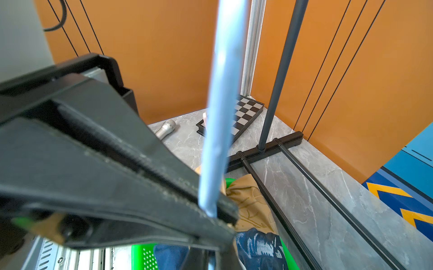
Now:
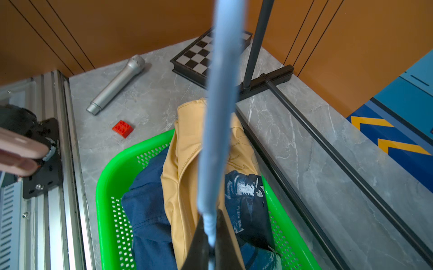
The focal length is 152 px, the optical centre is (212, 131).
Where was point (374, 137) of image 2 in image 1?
[396, 206]
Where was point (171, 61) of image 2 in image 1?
[197, 124]
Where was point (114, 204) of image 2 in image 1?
[147, 256]
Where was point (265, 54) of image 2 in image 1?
[276, 120]
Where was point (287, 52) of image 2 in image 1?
[296, 119]
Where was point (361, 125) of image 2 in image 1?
[379, 192]
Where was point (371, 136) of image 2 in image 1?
[393, 206]
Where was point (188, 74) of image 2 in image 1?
hidden
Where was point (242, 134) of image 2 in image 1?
[259, 193]
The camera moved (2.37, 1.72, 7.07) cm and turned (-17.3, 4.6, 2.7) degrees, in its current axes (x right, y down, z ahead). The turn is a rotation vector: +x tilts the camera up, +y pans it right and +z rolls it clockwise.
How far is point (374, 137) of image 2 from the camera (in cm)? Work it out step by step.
In image 1: (396, 206)
Lens distortion: small, but non-square pixels can throw off triangulation
Estimated depth ≈ 43.1 cm
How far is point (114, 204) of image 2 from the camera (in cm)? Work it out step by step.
In image 1: (147, 256)
Lens distortion: small, but non-square pixels can throw off triangulation
Estimated depth ≈ 25.5 cm
